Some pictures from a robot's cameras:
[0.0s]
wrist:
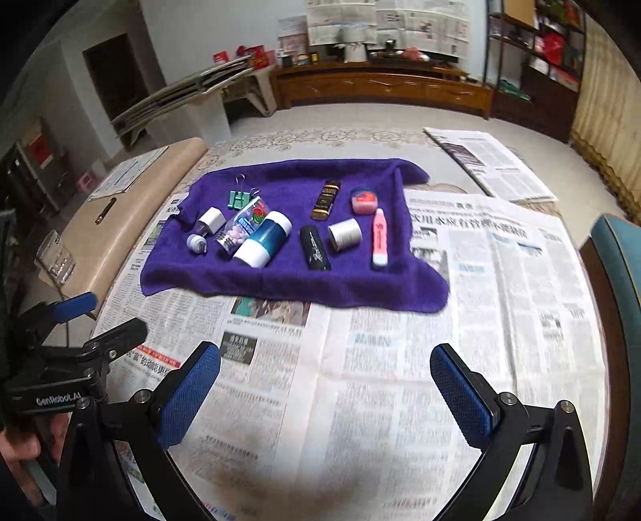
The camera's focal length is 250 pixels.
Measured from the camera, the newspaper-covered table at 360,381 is 8.1 inches away.
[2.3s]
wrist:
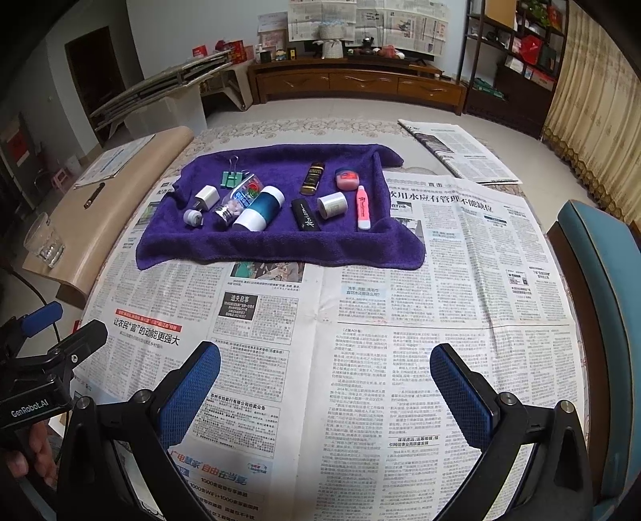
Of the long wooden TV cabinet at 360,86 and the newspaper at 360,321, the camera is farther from the long wooden TV cabinet.
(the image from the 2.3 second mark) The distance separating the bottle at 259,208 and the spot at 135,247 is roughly 9.4 inches.
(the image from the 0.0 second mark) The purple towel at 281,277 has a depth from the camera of 9.3 inches.
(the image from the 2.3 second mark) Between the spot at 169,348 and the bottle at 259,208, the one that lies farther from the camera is the bottle at 259,208.
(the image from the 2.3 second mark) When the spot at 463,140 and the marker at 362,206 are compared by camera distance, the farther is the spot at 463,140.
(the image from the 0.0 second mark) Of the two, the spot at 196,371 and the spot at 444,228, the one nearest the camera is the spot at 196,371.
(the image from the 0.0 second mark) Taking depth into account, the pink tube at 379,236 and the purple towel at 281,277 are 4.7 inches apart.
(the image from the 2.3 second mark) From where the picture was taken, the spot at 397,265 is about 10.9 inches away.
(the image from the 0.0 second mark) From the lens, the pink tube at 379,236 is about 10.8 inches away.
